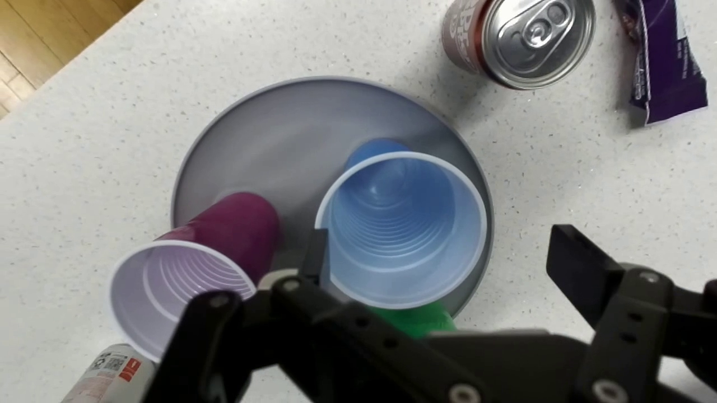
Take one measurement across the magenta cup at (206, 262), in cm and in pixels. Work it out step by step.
Actual size ≈ 13.4 cm
Edges: (117, 324), (277, 214)
Size in the image = √((277 − 117)² + (324 − 214)²) = 194 px
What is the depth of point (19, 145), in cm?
32.6
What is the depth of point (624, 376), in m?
0.07
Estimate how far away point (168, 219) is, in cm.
35.1
